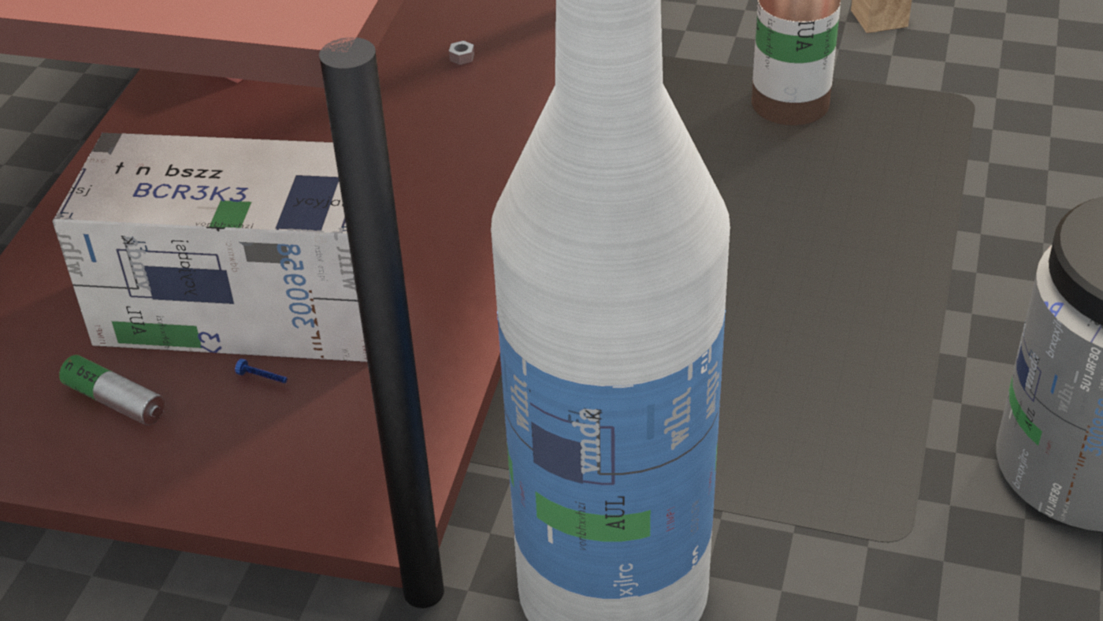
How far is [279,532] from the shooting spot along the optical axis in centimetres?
62.7

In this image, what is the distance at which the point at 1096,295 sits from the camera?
0.558 meters

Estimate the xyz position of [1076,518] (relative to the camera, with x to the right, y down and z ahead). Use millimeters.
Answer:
(211, 84, 622)

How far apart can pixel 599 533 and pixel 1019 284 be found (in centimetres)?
30.4

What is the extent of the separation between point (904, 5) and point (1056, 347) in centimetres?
37.2

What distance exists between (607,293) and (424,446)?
0.125 metres

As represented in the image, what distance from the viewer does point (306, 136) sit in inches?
32.61

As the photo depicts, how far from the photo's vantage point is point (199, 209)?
66.4 cm

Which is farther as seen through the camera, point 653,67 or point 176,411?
point 176,411

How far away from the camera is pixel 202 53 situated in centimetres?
46.0

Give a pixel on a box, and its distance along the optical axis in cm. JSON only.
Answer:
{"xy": [212, 247], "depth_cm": 66.2}

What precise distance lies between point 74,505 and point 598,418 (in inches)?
10.20

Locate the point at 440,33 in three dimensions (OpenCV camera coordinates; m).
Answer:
(-0.065, -0.161, 0.900)

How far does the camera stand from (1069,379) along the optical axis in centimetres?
58.3

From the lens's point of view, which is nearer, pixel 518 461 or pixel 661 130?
pixel 661 130

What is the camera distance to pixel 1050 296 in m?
0.582

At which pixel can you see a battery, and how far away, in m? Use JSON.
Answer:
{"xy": [112, 389], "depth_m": 0.672}

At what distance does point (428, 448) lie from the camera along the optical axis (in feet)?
2.160

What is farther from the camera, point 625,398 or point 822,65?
point 822,65
